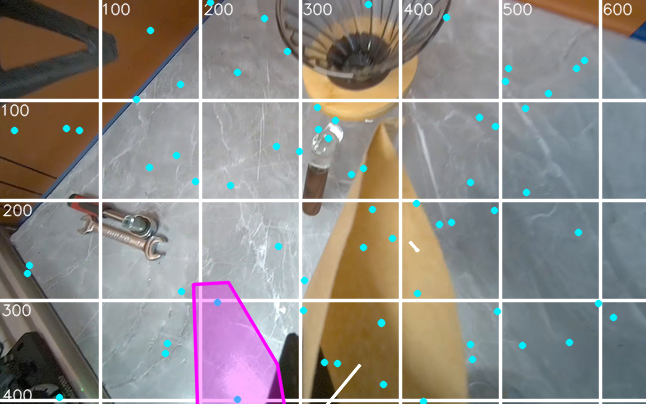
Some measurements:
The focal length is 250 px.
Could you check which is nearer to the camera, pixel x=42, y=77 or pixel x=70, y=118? pixel x=42, y=77
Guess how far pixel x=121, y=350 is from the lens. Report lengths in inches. 11.6 inches
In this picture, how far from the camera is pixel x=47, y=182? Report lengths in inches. 16.4 inches
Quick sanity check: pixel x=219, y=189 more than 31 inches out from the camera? no
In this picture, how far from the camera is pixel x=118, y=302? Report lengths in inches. 12.3 inches
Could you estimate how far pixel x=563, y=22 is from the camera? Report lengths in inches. 14.2 inches
